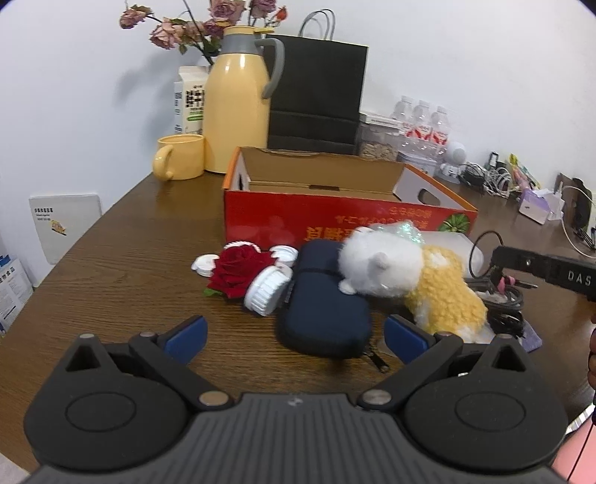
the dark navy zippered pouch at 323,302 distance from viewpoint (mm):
211
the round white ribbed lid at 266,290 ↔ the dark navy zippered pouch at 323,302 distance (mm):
44
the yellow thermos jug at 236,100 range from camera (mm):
465
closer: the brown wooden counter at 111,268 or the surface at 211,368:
surface at 211,368
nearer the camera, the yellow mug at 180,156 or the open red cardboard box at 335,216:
open red cardboard box
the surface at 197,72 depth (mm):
511
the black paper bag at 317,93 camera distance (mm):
597
